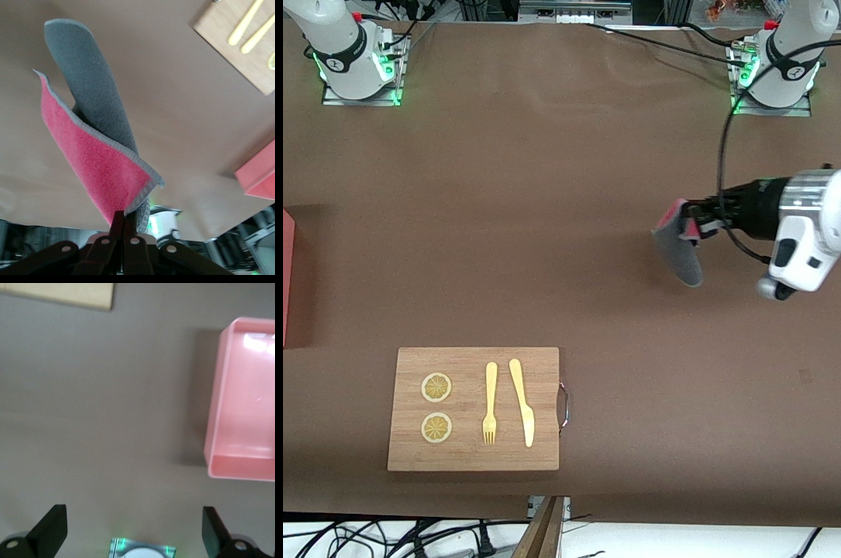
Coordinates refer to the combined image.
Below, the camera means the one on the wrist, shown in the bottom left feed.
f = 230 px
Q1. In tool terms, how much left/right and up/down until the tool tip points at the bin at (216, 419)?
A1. 147 mm right, 38 mm up

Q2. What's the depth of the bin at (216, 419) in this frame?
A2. 477 mm

